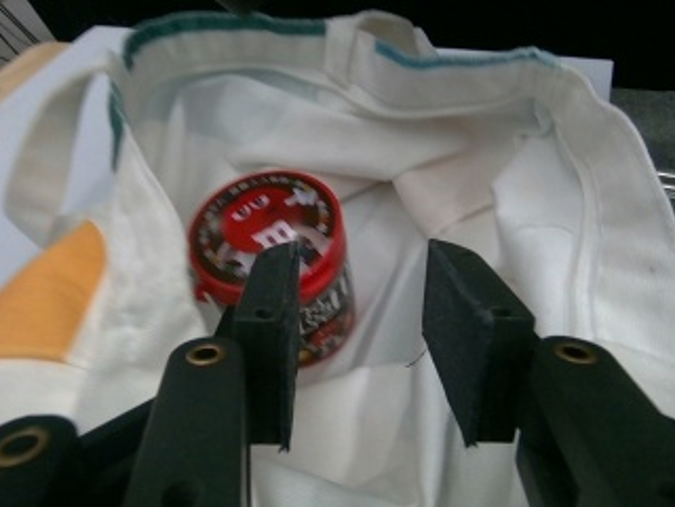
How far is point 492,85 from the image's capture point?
0.20 m

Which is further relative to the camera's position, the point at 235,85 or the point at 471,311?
the point at 235,85

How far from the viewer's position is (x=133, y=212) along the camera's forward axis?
166 millimetres

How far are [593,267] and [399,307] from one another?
86 mm

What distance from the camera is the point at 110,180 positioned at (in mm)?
322

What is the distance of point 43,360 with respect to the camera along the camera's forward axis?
0.15 m

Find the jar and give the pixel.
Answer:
(277,239)

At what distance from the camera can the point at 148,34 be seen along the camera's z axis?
0.754 feet

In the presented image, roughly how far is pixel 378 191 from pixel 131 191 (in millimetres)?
153

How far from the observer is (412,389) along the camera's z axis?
0.652 feet

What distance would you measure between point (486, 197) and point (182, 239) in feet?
0.50

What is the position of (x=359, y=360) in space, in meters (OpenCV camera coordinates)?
(0.010, 0.050, 0.215)

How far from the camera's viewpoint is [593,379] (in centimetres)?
6.3

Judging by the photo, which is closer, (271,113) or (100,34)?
(271,113)

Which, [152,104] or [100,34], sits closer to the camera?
[152,104]

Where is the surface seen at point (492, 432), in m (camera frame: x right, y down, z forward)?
(0.027, 0.031, 0.080)

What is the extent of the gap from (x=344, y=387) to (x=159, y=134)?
0.17 meters

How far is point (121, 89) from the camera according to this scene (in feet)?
0.68
